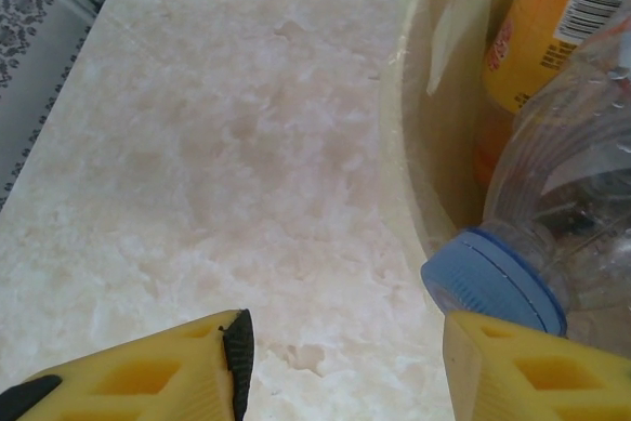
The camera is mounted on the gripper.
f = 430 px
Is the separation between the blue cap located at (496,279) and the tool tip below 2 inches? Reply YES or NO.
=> YES
